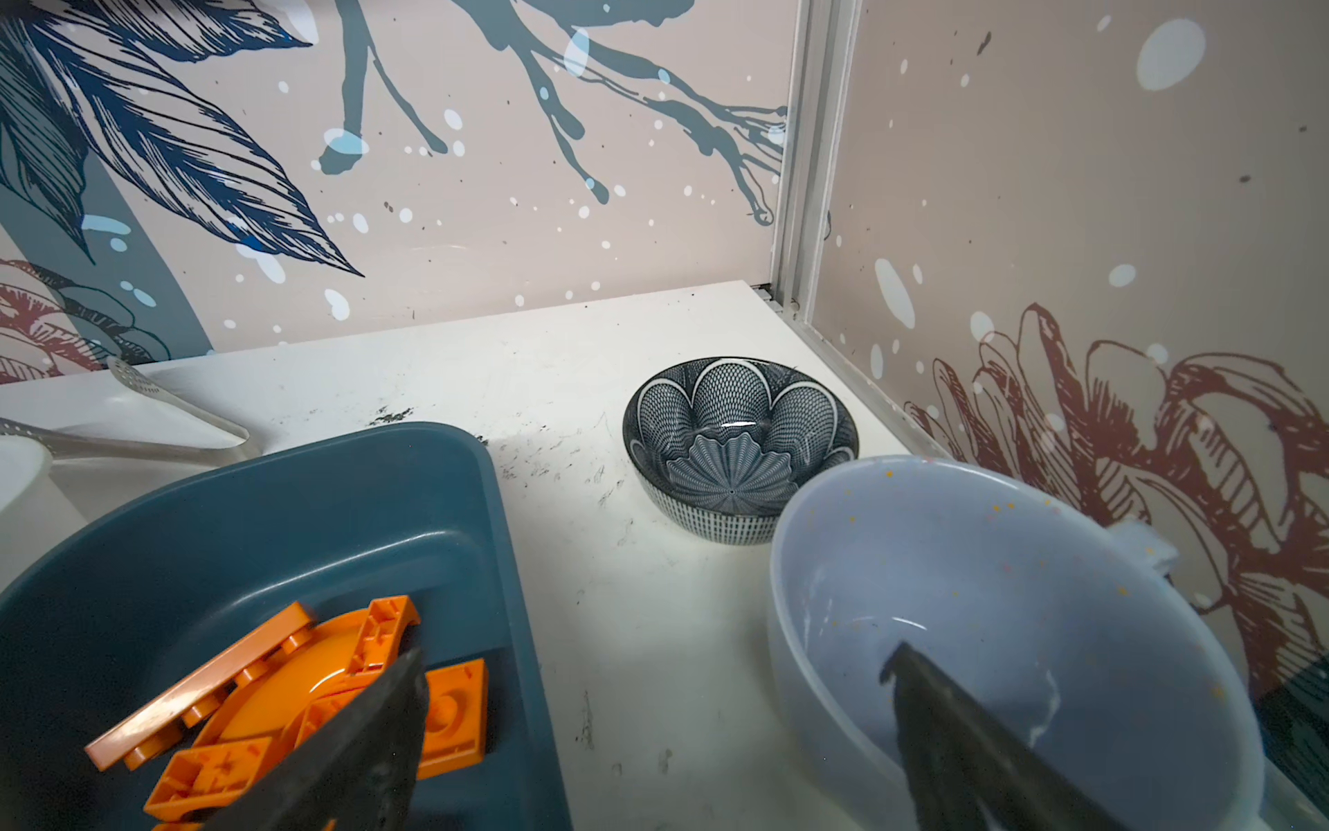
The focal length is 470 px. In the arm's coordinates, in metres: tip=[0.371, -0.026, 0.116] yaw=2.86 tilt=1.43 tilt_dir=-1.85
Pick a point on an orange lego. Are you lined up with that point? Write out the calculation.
Orange lego: at (459, 685)
Going straight down, the gripper lands: below the picture
Gap right in the picture ~ -0.077 m
Gap up in the picture ~ 0.041 m
Picture right, in the arm's axes = (cos(yaw), sin(yaw)) = (cos(2.86), sin(2.86)) = (-0.961, 0.278)
Picture up, in the arm's axes = (-sin(yaw), cos(yaw)) = (-0.278, -0.961)
Move = gap right * picture right + gap up * picture up = -0.077 * (-0.961, 0.278) + 0.041 * (-0.278, -0.961) = (0.063, -0.061) m
New position = tip + move = (0.371, -0.026) + (0.063, -0.061) = (0.434, -0.087) m
Distance to move = sqrt(0.063**2 + (-0.061)**2) = 0.088 m
Lined up (within 0.02 m)? 0.088 >= 0.02, so no
